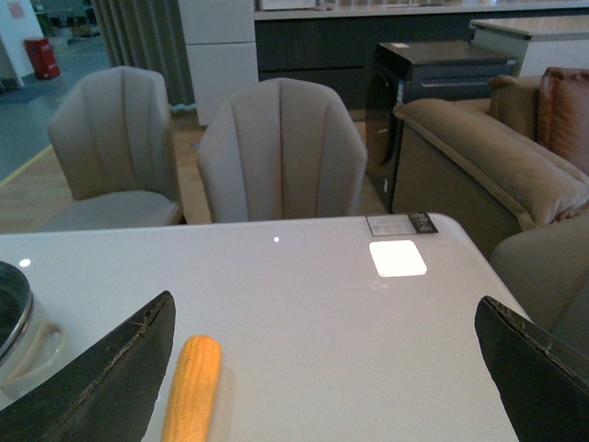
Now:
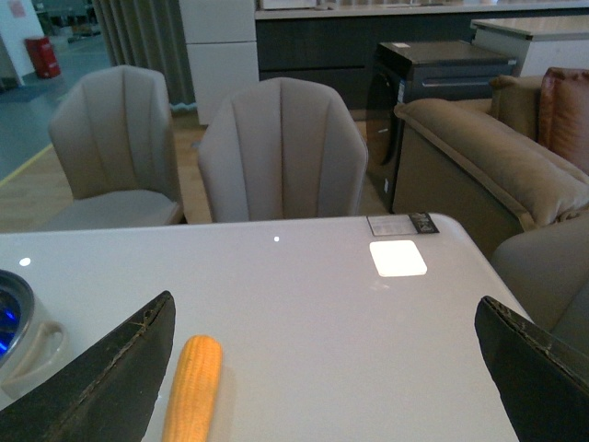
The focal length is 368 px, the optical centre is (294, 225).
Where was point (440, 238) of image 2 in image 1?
[439, 237]
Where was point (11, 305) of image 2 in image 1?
[10, 305]
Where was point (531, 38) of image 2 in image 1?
[530, 38]
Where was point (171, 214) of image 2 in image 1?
[171, 214]
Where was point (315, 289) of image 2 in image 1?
[314, 289]
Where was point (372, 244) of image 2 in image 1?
[371, 244]
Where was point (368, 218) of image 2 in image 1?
[367, 218]
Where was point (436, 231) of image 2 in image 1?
[435, 231]
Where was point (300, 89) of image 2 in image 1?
[299, 90]
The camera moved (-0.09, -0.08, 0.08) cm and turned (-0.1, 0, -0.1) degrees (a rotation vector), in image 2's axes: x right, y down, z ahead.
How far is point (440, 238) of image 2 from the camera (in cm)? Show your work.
Same point in image 1: (439, 237)
Lens distortion: small
Corrected for the turn = (439, 237) rotated by (0.1, 0, 0.1) degrees = (439, 237)
Parallax in x = 439 - 440 = -1 px, too small to triangulate
Estimated depth ~ 73.4 cm
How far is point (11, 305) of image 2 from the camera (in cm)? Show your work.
Same point in image 1: (10, 305)
Lens distortion: small
Corrected for the turn = (10, 305) rotated by (0.1, 0, 0.1) degrees = (10, 304)
Parallax in x = 10 - 11 = -1 px, too small to triangulate
Estimated depth ~ 41.2 cm
